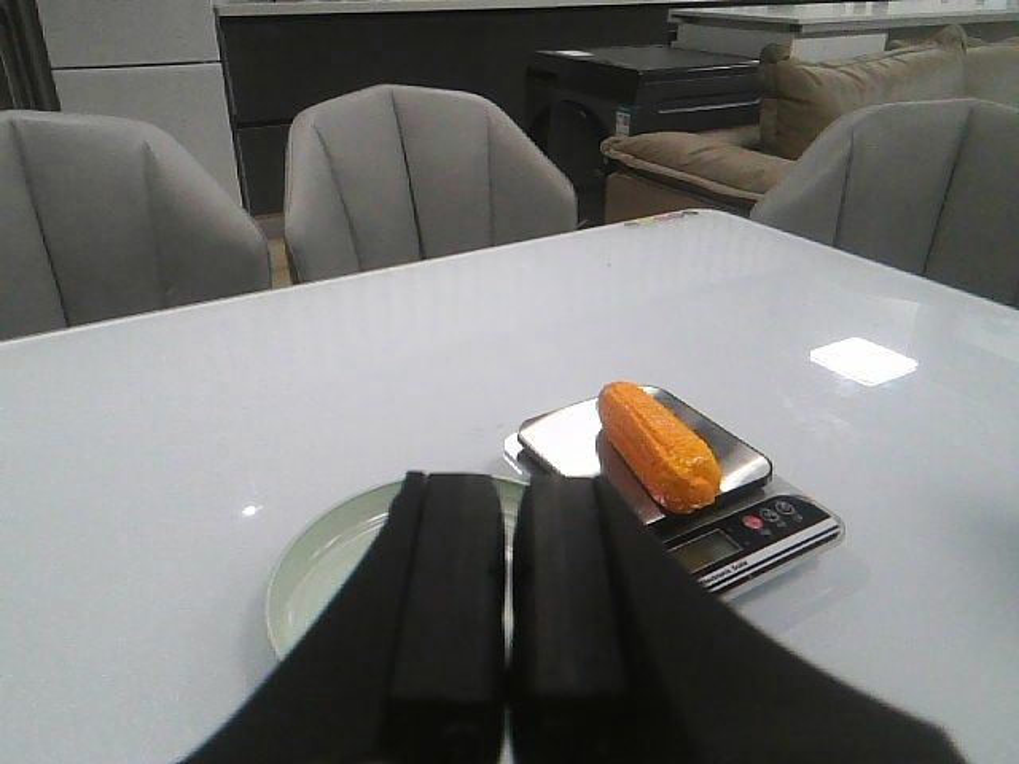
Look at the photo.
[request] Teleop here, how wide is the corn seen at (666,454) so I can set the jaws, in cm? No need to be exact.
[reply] ~5 centimetres
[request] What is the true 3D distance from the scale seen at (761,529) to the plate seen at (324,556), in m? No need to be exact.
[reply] ~0.27 metres
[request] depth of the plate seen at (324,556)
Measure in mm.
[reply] ~480 millimetres
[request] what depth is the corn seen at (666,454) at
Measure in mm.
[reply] ~477 millimetres
